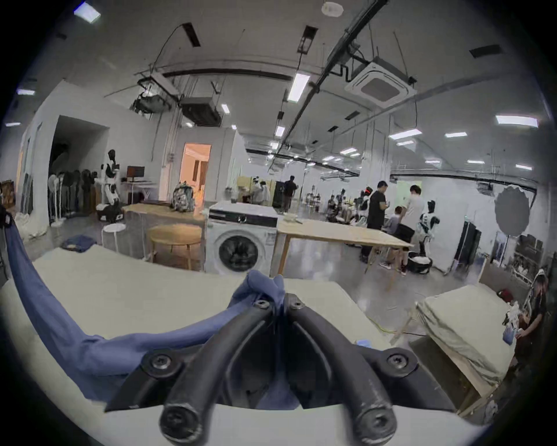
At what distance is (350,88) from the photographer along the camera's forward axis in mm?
2282

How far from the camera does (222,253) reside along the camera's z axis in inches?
55.00

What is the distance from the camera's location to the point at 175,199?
1.431m

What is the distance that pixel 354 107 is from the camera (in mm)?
5440

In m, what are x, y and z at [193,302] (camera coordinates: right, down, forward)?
(-0.370, 0.349, 0.609)

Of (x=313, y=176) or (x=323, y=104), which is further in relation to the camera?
(x=313, y=176)

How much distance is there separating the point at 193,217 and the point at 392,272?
3385 millimetres

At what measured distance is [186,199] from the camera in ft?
4.683

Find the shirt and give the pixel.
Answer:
(76,337)

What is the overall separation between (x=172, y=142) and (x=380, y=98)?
663.4cm

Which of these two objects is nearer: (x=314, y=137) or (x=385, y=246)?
(x=385, y=246)

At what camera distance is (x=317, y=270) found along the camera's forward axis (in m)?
2.481

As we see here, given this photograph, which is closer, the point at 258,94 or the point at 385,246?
the point at 385,246

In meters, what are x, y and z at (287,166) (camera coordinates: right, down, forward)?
(0.473, -2.776, 7.844)

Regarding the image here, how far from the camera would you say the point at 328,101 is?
5.505 meters

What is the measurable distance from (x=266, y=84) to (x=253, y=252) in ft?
21.952

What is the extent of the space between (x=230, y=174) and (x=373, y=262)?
5.871 metres

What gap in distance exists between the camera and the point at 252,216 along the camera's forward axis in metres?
1.324
